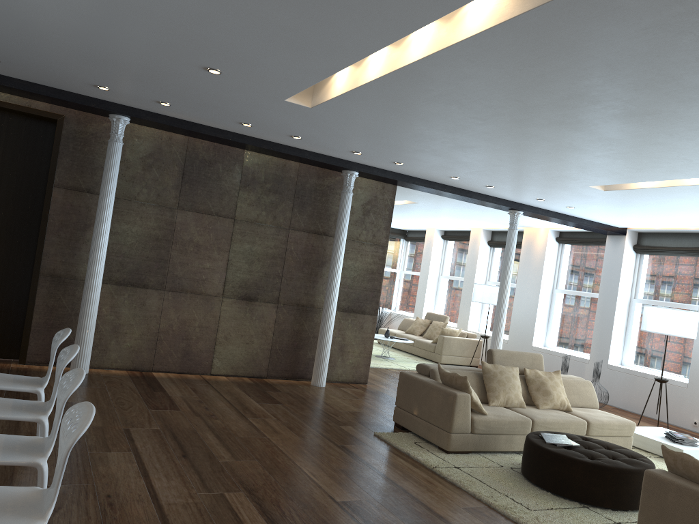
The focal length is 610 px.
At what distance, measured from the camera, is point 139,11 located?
389 cm

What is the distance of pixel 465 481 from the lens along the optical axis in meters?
4.88

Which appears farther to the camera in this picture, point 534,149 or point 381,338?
point 381,338

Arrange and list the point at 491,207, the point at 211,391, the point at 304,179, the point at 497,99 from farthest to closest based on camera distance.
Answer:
the point at 491,207, the point at 304,179, the point at 211,391, the point at 497,99

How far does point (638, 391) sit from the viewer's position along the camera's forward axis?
31.9 feet

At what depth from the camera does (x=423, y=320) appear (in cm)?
1378

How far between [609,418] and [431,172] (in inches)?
142

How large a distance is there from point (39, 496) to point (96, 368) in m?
4.85

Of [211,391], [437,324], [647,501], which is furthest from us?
[437,324]

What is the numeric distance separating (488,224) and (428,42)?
29.7 feet

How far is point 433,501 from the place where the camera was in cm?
436

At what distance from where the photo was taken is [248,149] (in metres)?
7.63

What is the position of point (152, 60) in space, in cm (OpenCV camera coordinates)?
(-159, -162, 487)

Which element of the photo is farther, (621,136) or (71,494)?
(621,136)

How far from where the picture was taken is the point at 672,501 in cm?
365

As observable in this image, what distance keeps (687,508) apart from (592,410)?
353 cm

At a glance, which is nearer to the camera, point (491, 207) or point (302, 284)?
point (302, 284)

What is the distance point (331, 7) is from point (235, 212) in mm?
4581

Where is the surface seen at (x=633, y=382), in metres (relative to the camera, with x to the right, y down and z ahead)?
(4.61, 1.96, 9.84)

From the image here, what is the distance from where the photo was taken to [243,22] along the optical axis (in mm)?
3811

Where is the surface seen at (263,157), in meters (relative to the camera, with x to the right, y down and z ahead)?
(-1.12, -1.35, 7.82)

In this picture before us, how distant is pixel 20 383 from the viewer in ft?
13.9

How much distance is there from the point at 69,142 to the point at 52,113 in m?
0.35
